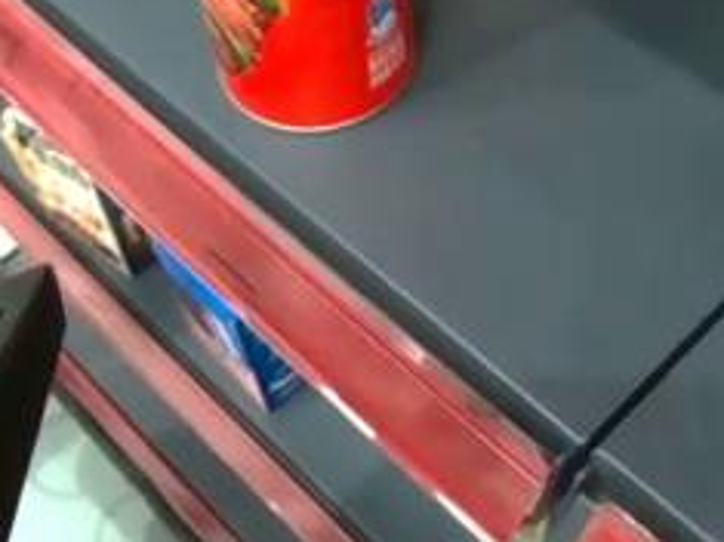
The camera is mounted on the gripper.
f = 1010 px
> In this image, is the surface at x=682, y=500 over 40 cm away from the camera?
No
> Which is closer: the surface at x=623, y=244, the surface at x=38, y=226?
The surface at x=623, y=244
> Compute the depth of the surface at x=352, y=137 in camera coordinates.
~32.6 cm
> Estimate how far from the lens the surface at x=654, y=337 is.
~27.7 cm
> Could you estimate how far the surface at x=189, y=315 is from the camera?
~74.4 cm
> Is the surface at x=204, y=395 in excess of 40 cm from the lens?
Yes
